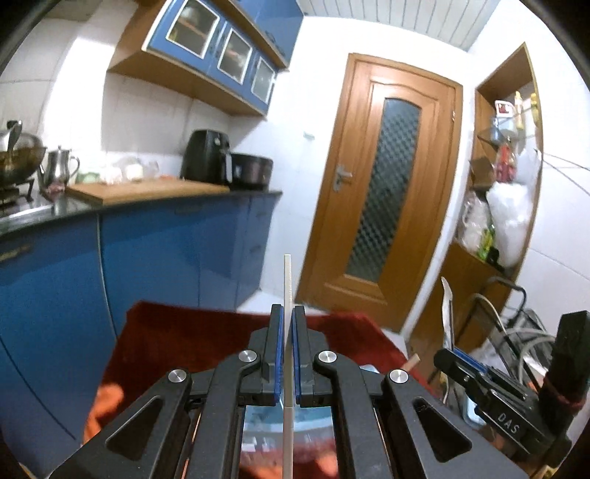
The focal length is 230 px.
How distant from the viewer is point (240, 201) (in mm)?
1090

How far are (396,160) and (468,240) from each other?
674mm

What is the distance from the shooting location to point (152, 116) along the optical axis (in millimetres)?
861

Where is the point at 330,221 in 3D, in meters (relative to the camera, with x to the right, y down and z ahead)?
(0.269, -0.206, 1.492)

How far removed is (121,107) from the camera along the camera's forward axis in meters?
0.662

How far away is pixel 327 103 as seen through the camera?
1282 mm

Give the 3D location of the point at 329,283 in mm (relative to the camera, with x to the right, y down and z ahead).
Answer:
(282, 227, 1606)

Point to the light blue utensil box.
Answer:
[273,416]

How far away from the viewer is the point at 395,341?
56.37 inches

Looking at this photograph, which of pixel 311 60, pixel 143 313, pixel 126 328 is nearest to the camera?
pixel 126 328

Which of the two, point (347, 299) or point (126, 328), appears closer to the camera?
point (126, 328)

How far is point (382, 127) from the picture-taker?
48.49 inches

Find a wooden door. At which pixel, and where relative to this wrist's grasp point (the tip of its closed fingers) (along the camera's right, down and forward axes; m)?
(387, 191), offset (0.630, -0.427, 1.208)

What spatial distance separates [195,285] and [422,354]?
128.1 cm

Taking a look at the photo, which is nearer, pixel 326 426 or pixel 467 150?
pixel 326 426

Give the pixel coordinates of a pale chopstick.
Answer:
(287, 280)

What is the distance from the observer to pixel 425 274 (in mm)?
1364

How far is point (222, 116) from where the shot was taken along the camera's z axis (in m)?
1.384

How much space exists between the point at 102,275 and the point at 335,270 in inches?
54.58

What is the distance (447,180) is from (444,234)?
1.196 feet
